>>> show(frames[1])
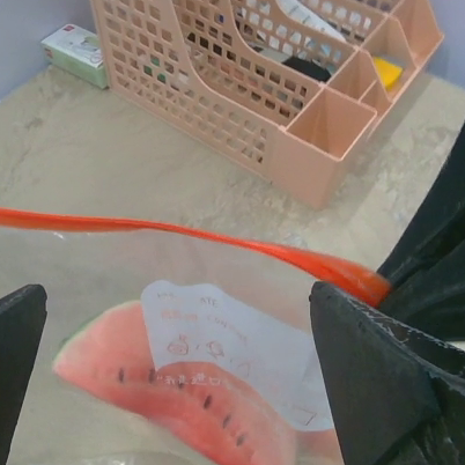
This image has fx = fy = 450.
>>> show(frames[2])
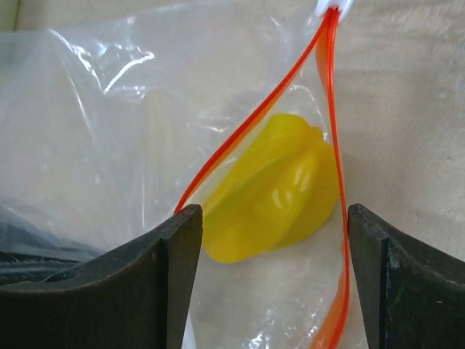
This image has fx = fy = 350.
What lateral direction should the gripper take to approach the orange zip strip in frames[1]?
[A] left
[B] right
[B] right
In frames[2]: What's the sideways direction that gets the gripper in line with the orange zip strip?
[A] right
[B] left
[A] right
